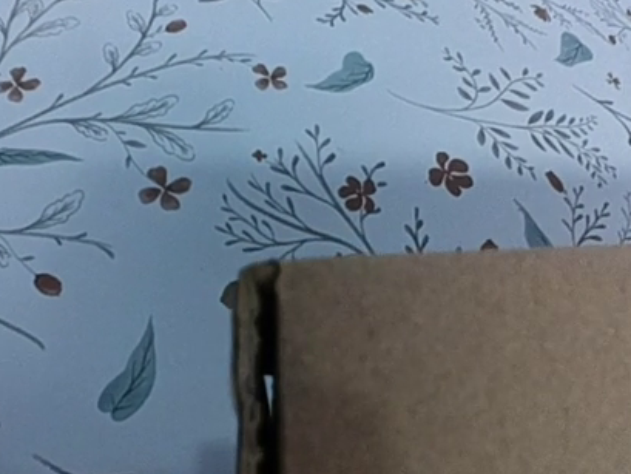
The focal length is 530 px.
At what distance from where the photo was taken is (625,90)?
231mm

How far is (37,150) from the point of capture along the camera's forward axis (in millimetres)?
138

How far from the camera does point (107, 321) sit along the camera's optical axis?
12.5 centimetres

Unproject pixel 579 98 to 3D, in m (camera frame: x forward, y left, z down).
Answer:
(0.214, -0.121, -0.063)

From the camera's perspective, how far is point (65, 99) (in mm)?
146

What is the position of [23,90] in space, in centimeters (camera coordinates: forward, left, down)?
(14.4, 9.1, -4.7)

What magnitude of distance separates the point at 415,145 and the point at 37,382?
0.447 feet

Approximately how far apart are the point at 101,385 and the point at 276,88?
0.107 m

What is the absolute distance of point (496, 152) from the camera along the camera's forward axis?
0.184 metres

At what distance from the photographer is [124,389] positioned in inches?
4.73

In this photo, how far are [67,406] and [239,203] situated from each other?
0.240 ft

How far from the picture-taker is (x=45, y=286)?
0.124 m

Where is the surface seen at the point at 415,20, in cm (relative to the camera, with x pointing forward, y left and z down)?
(20.2, -4.2, -8.9)

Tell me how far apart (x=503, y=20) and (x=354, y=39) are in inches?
3.34

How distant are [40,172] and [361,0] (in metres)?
0.139

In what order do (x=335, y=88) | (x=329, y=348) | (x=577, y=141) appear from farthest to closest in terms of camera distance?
(x=577, y=141) > (x=335, y=88) > (x=329, y=348)

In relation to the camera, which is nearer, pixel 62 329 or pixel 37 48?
pixel 62 329

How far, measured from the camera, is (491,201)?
0.571 ft

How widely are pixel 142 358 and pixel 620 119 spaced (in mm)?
229

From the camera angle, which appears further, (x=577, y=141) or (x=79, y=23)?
(x=577, y=141)

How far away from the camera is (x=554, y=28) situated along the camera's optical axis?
23.2 centimetres

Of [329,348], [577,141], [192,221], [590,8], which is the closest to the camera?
[329,348]

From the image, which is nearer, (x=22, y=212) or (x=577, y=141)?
(x=22, y=212)
